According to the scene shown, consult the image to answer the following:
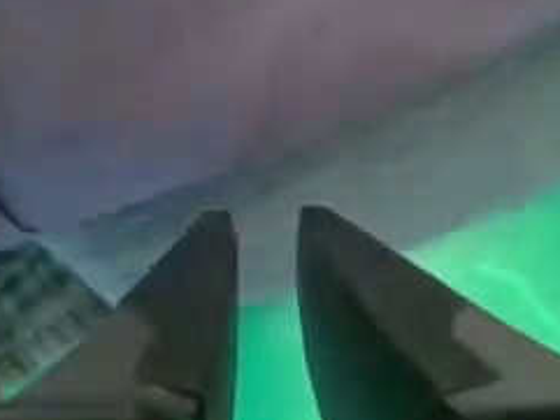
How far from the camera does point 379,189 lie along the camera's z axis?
15.3cm

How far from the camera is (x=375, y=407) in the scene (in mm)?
78

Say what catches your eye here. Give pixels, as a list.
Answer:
- hem [29,291]

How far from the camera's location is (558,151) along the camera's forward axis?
0.532 feet

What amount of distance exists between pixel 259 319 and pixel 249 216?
0.02 m

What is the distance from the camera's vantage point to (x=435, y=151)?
15.4 cm

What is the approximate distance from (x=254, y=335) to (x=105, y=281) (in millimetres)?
33

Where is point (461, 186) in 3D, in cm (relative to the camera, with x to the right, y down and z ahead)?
(3.6, -0.5, 15.7)

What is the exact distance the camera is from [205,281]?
81 mm

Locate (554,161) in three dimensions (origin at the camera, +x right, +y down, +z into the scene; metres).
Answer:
(0.055, -0.010, 0.162)

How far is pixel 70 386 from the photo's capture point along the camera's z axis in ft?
0.20

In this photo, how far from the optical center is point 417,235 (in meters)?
0.16

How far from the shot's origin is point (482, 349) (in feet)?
0.23

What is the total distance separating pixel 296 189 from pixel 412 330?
7.7 cm
